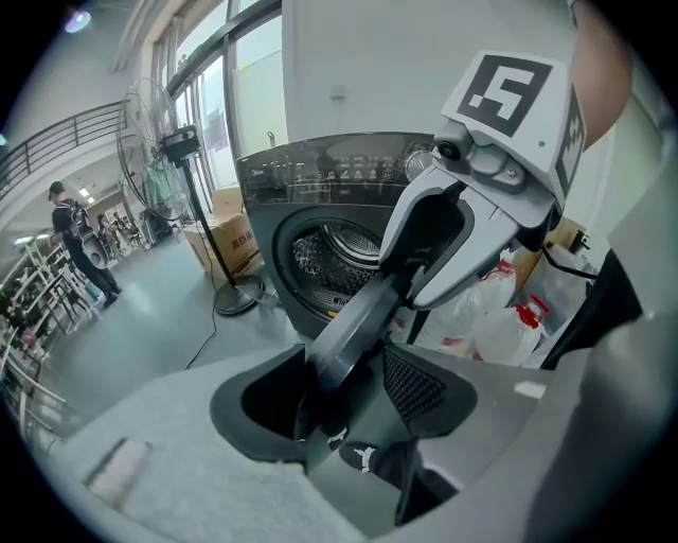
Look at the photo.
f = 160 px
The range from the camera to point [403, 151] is 223 mm.
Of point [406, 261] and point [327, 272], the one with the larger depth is point [327, 272].
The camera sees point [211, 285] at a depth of 1184 mm.
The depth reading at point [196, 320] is 906 mm.
